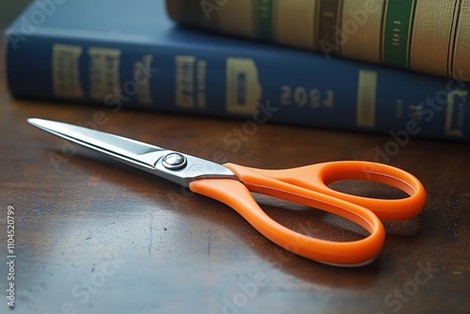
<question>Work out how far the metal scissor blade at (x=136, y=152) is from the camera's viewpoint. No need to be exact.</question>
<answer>Approx. 0.58 m.</answer>
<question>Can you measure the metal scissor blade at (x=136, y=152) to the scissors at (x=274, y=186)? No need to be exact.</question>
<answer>Approx. 0.07 m.</answer>
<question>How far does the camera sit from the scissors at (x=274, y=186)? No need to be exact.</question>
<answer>Approx. 0.55 m.</answer>
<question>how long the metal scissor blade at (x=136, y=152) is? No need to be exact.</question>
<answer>Approx. 0.11 m.</answer>
